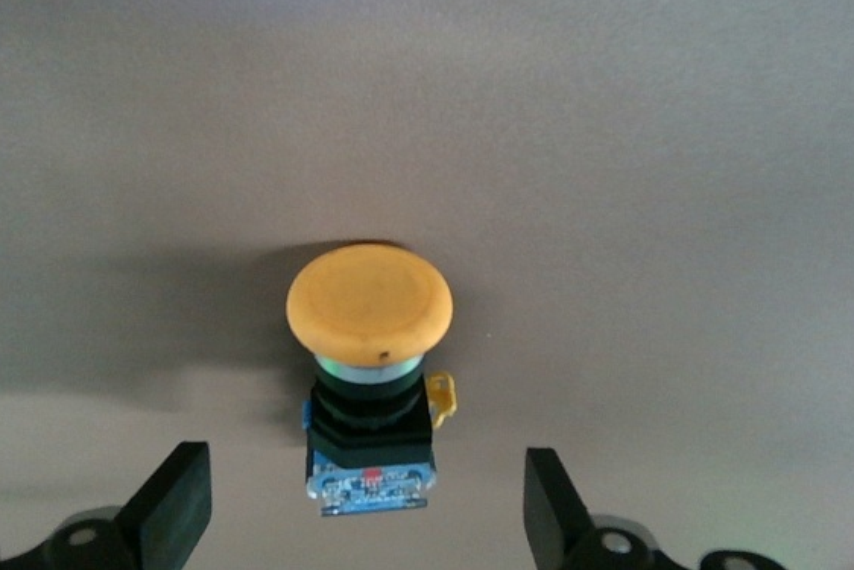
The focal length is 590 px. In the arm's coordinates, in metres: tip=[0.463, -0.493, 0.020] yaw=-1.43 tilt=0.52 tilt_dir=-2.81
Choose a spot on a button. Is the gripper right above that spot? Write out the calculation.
Button: at (370, 348)
Where the gripper would land: (367, 484)
Gap right in the picture ≈ 0.003 m
Gap up in the picture ≈ 0.056 m
Picture right, in the arm's axes = (cos(yaw), sin(yaw)) = (cos(-1.43), sin(-1.43)) = (0.140, -0.990)
Picture up, in the arm's axes = (-sin(yaw), cos(yaw)) = (0.990, 0.140)
Move = gap right · picture right + gap up · picture up = 0.003 · (0.140, -0.990) + 0.056 · (0.990, 0.140) = (0.056, 0.005) m
Goal = tip + move = (0.463, -0.493) + (0.056, 0.005) = (0.519, -0.488) m
Length of the move = √(0.056² + 0.005²) = 0.056 m
Lined up (within 0.02 m)? 0.056 ≥ 0.02, so no
